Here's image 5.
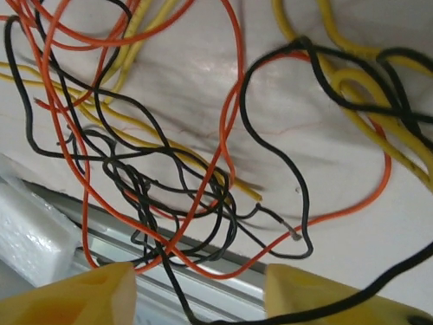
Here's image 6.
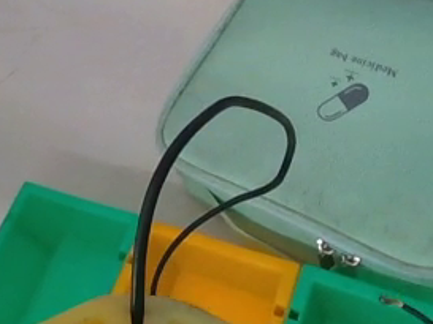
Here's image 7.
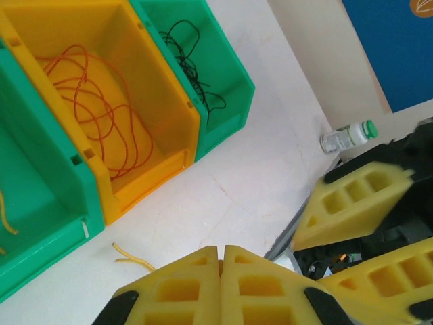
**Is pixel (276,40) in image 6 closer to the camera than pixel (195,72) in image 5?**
No.

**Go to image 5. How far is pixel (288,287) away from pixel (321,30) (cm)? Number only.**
7.1

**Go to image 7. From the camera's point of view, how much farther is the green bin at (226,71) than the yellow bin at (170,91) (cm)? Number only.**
9.3

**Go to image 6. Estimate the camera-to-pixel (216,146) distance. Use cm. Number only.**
47.9

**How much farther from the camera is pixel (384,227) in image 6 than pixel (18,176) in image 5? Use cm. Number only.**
18.2

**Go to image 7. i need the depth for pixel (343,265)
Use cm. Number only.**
49.5

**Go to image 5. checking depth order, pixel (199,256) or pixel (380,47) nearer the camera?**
pixel (380,47)

